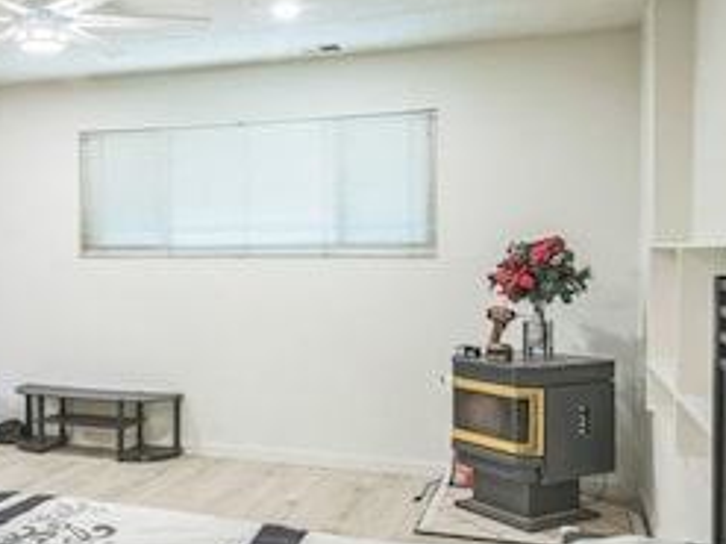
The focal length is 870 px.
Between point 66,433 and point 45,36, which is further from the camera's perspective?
point 66,433

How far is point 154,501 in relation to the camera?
182 inches

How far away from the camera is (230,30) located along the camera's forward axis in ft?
15.4

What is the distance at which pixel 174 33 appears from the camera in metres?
4.70

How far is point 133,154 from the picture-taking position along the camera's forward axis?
5898 mm

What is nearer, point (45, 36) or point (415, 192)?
point (45, 36)

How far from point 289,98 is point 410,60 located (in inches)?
31.3

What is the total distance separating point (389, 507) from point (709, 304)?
2203 millimetres

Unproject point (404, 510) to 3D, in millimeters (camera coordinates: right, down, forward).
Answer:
(181, 1243, 4668)

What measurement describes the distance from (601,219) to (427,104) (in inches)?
47.3

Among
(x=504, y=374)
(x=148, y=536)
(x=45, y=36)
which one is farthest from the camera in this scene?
(x=504, y=374)

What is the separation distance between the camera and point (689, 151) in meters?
4.30

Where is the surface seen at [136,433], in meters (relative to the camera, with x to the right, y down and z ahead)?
(-1.55, 1.09, 5.73)

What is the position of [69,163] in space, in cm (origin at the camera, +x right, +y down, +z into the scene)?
(-213, -79, 601)

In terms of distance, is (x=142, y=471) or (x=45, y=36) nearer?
(x=45, y=36)

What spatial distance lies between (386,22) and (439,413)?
232 cm

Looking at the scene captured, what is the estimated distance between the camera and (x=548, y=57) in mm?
5259

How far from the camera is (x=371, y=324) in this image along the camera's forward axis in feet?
18.1

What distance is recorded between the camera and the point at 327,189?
18.4 feet

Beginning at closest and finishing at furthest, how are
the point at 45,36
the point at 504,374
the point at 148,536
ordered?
the point at 148,536 < the point at 45,36 < the point at 504,374

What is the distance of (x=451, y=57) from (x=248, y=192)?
152cm

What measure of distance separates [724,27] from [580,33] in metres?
1.70

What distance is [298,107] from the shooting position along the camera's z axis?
18.5ft
